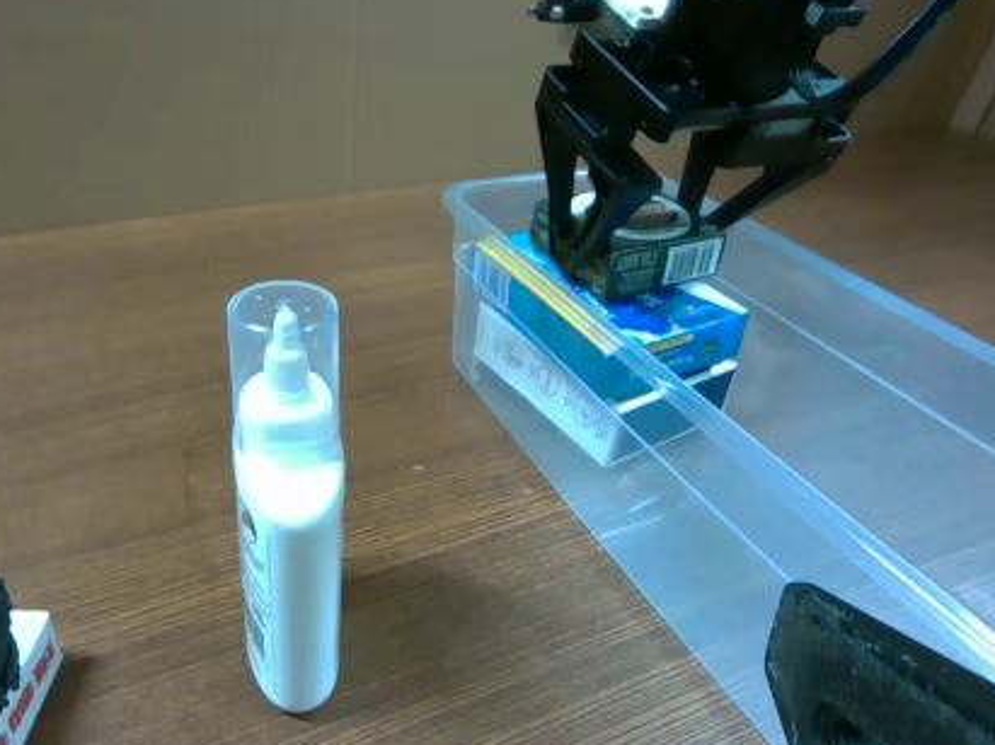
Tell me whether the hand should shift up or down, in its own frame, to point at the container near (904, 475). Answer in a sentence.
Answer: Move down.
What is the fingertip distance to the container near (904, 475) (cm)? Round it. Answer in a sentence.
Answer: I estimate 37 cm.
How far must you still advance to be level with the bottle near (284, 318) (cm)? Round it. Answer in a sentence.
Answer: I'd say 11 cm.
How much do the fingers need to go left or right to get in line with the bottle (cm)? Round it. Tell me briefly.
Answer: Approximately 3 cm to the left.
